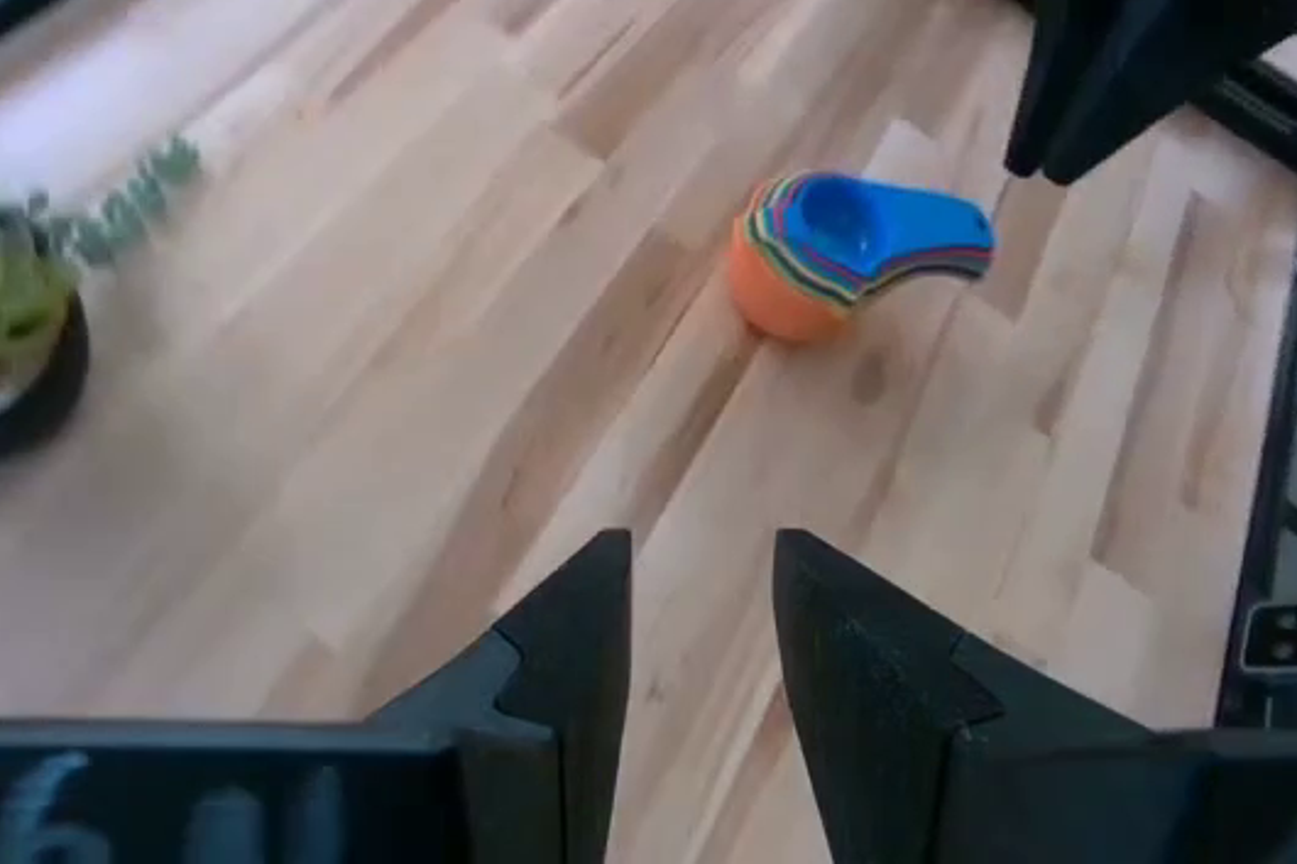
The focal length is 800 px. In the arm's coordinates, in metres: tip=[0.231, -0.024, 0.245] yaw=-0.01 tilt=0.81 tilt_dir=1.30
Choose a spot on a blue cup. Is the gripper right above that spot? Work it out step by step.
Blue cup: pixel (857, 221)
Spot straight below the gripper: (509, 718)
Gap right in the picture ~ 0.153 m
Gap up in the picture ~ 0.238 m
Picture right, in the arm's axes = (cos(yaw), sin(yaw)) = (cos(-0.01), sin(-0.01)) = (1.000, -0.010)
Picture up, in the arm's axes = (-sin(yaw), cos(yaw)) = (0.010, 1.000)
Move = gap right * picture right + gap up * picture up = 0.153 * (1.000, -0.010) + 0.238 * (0.010, 1.000) = (0.155, 0.236) m
Target = tip + move = (0.231, -0.024) + (0.155, 0.236) = (0.386, 0.212) m
Length of the move = sqrt(0.155**2 + 0.236**2) = 0.282 m
Lined up (within 0.02 m)? 0.282 >= 0.02, so no
